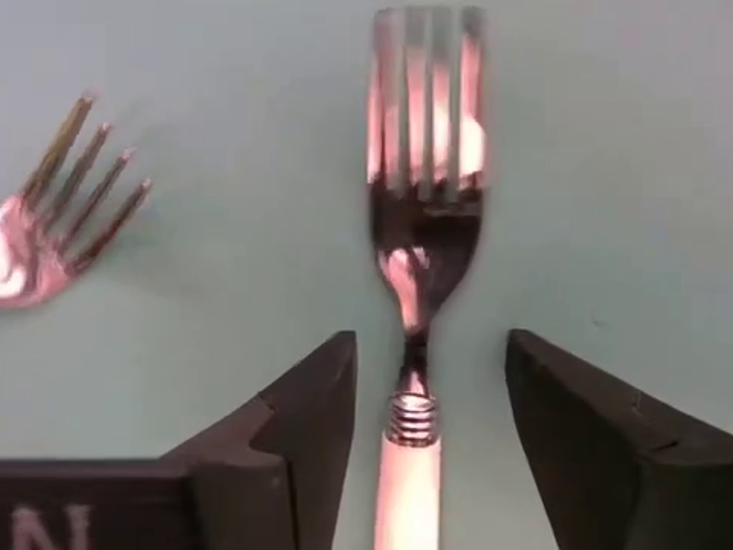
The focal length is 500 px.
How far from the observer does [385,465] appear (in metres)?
0.115

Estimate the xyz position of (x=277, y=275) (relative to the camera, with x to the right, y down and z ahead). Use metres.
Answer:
(-0.021, 0.000, 0.122)

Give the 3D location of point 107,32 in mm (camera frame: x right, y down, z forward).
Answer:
(-61, -57, 119)

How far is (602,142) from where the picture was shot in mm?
100

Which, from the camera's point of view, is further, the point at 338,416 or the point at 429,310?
the point at 429,310

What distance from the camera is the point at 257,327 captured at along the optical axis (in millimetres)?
126

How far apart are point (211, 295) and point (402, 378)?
52mm

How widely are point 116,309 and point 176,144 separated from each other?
47 mm

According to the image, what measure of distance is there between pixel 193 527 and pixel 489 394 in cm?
9.1

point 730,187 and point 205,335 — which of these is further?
point 205,335

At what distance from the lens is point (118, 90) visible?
121 mm

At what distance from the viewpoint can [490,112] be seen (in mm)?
103

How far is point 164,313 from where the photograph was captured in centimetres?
13.1

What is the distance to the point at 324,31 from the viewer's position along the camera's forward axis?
108 millimetres

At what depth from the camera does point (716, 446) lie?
0.194 feet

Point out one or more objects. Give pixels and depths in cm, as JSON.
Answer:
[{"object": "white-handled fork", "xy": [426, 229], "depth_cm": 10.3}, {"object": "light-orange fork", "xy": [34, 229], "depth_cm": 12.9}]

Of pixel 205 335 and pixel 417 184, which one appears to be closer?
pixel 417 184

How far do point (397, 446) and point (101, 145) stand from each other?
0.333 ft
